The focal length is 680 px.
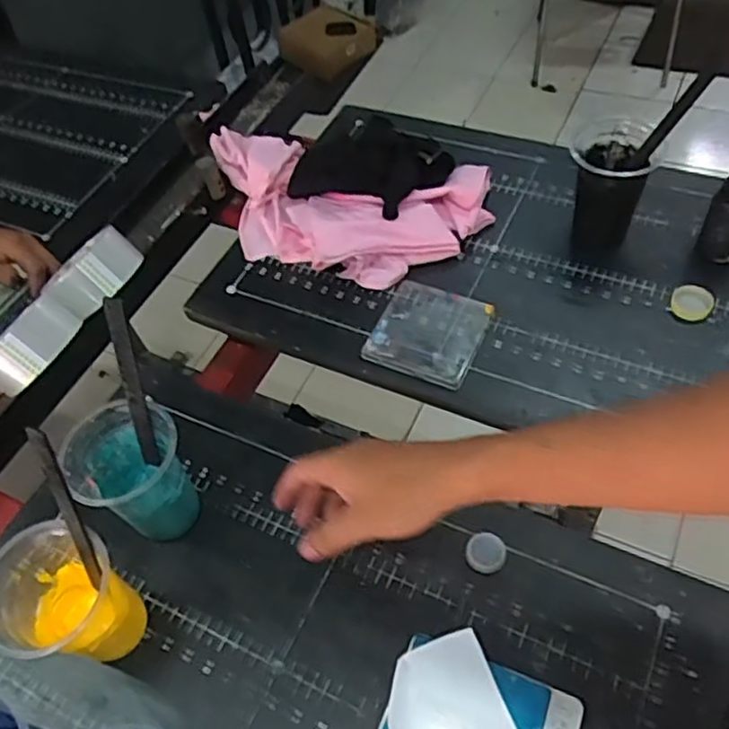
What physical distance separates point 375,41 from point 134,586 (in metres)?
2.442

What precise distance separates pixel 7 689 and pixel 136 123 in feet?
2.460

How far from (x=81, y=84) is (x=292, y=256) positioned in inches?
22.03

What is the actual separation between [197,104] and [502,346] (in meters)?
0.633

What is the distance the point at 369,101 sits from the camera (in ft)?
8.046

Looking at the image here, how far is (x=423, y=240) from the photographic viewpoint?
74.1cm

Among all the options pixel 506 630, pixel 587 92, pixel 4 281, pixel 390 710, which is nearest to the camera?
pixel 390 710

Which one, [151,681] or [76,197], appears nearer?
[151,681]

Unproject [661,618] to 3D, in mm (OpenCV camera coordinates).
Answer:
(221, 189, 506)

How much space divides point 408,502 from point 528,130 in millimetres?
2265

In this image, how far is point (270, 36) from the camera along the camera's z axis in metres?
2.567

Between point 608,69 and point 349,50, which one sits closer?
point 608,69

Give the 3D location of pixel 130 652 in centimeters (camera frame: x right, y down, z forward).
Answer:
(-18.5, 22.8, 53.8)

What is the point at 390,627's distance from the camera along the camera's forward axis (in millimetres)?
527

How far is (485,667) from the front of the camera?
474mm

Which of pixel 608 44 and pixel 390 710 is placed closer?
pixel 390 710

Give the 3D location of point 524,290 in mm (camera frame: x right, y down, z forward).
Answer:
(167, -77, 708)

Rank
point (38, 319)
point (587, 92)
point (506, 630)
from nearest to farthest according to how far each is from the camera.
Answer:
point (506, 630)
point (38, 319)
point (587, 92)

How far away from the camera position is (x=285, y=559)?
0.570 m

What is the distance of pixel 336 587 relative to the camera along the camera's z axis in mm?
551

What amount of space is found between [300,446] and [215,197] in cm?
37.0

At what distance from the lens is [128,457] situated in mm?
580

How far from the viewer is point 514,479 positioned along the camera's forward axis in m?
0.425
